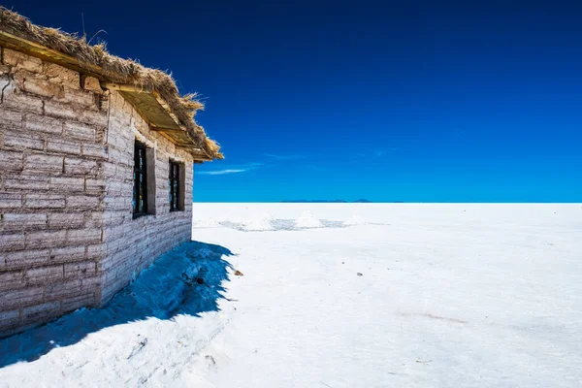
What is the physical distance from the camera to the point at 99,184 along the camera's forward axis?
14.6 feet

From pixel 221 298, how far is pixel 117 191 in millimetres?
2907

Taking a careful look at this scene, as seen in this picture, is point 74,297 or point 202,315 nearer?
point 74,297

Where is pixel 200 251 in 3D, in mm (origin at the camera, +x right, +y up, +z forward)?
(-2562, -1630, 9469)

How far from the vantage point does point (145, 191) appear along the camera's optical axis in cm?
687

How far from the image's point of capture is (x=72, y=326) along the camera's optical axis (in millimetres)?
3857

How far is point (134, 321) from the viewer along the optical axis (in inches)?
173

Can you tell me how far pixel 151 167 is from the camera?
6758mm

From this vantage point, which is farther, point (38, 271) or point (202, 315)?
point (202, 315)

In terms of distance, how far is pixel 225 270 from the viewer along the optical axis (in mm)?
8742

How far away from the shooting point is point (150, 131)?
21.5ft

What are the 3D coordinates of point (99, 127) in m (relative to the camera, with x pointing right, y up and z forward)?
(-2.53, 0.88, 4.43)

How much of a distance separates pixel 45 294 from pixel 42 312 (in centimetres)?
21

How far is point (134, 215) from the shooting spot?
6066 millimetres

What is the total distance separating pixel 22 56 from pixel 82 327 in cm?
313

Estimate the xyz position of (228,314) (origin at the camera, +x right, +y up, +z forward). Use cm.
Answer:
(-108, -208, 578)

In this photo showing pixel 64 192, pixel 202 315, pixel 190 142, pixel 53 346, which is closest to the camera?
pixel 53 346

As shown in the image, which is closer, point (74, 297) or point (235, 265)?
point (74, 297)

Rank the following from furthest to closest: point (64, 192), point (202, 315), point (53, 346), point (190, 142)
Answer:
point (190, 142)
point (202, 315)
point (64, 192)
point (53, 346)

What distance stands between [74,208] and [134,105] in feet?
6.46

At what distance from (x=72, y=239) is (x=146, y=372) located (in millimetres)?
1881

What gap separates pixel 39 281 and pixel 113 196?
1.37m

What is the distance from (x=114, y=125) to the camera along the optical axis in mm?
4746
